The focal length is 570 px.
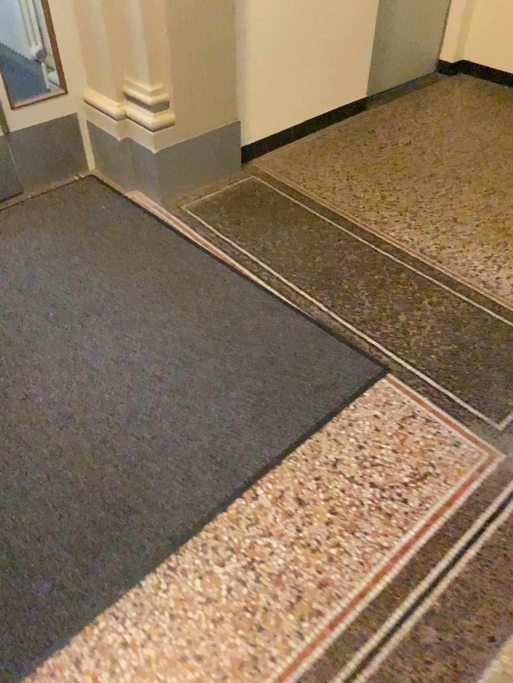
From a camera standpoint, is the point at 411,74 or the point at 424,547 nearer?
the point at 424,547

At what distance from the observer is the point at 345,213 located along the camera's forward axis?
2.82 metres

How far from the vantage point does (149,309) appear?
7.46 feet

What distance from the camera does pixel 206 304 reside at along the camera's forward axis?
2303 millimetres

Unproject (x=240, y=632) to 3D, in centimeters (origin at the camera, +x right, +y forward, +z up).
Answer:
(-4, 141, -74)

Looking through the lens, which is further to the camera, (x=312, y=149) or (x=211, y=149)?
(x=312, y=149)

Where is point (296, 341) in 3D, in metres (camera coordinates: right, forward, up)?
(0.16, 2.14, -0.03)

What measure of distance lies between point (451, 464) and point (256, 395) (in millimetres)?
664

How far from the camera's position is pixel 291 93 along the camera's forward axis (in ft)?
10.4

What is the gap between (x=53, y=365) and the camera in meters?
2.05

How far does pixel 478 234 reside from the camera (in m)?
2.68

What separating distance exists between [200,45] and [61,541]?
2153 millimetres

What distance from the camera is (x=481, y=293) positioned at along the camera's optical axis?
7.73ft

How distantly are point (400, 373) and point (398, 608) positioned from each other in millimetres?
825

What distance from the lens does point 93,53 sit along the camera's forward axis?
2695mm

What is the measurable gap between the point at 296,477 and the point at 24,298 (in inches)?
53.6

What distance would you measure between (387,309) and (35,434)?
1.40m

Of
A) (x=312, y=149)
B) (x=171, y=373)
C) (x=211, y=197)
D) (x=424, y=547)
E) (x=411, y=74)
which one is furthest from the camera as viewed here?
(x=411, y=74)

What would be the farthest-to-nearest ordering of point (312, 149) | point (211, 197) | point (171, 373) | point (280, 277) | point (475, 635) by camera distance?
point (312, 149) → point (211, 197) → point (280, 277) → point (171, 373) → point (475, 635)

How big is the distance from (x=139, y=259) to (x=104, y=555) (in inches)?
53.7

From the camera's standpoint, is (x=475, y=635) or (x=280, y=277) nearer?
(x=475, y=635)

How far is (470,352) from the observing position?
6.90 feet

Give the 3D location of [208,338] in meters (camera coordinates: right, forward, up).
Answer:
(-0.18, 2.15, -0.02)
